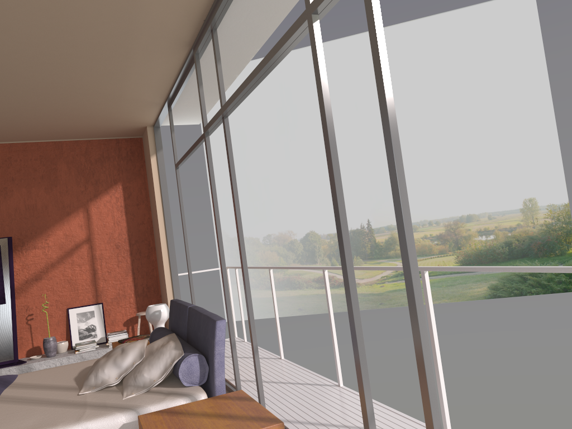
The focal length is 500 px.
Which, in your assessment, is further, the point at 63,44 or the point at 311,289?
the point at 311,289

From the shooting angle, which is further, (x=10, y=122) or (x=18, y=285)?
(x=18, y=285)

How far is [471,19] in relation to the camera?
2154 cm

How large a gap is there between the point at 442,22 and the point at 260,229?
12.6 m

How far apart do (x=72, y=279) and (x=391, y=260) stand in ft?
57.4

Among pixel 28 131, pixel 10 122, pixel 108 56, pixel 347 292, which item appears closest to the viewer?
pixel 347 292

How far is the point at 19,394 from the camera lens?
10.8ft

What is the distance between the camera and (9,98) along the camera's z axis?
16.6ft

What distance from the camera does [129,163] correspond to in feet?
23.8

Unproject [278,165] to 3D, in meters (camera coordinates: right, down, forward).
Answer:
(-0.37, -2.38, 24.10)

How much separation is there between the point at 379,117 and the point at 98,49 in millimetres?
19630

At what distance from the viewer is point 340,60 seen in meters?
23.2

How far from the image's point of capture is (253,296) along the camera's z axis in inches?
961

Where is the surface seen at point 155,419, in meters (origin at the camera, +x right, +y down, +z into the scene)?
(-0.65, 1.01, 2.44)

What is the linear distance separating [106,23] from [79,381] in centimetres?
263

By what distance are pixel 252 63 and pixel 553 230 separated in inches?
616

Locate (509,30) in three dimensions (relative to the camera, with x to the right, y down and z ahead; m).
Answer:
(9.50, -7.84, 21.09)

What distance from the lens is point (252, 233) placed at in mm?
24459

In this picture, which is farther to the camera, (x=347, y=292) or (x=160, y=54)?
(x=160, y=54)

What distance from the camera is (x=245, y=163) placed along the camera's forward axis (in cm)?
2460

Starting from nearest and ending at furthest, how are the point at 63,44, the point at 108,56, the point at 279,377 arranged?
the point at 63,44
the point at 108,56
the point at 279,377

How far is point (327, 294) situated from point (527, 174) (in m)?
19.5

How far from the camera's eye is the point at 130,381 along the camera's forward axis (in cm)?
304
